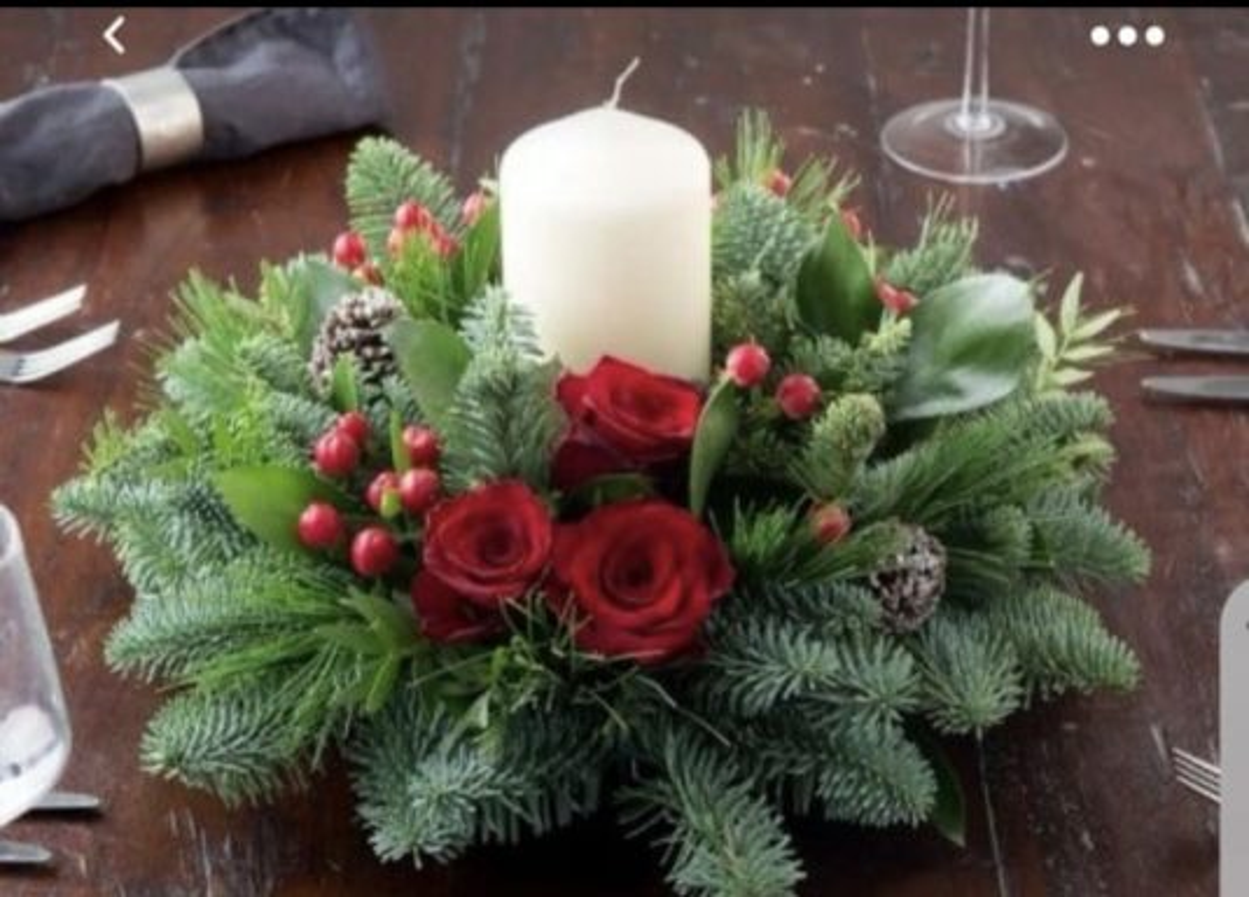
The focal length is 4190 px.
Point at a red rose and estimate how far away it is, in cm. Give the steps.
Location: (638, 578)
Edges: (552, 585), (731, 573)
Apparent span = √((731 − 552)² + (585 − 573)²) = 179 px
Actual span ≈ 5.7 cm
Depth = focal length × actual span ÷ apparent span = 4190 × 5.7 ÷ 179 = 133.4 cm
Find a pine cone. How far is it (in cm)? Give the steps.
Location: (911, 582)
Edges: (895, 631), (927, 536)
Apparent span = √((927 − 895)² + (631 − 536)²) = 100 px
Actual span ≈ 3.3 cm
Depth = focal length × actual span ÷ apparent span = 4190 × 3.3 ÷ 100 = 138.3 cm
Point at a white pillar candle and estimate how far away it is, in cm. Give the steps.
Location: (612, 239)
Edges: (570, 115), (654, 370)
Apparent span = √((654 − 570)² + (370 − 115)²) = 268 px
Actual span ≈ 8.9 cm
Depth = focal length × actual span ÷ apparent span = 4190 × 8.9 ÷ 268 = 139.1 cm
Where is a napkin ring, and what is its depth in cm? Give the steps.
Location: (162, 115)
Edges: (143, 73), (180, 160)
Apparent span = √((180 − 143)² + (160 − 73)²) = 95 px
Actual span ≈ 4.2 cm
Depth = focal length × actual span ÷ apparent span = 4190 × 4.2 ÷ 95 = 185.2 cm
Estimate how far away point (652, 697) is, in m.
1.351
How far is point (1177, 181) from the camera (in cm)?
189.0
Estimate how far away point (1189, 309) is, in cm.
175.1
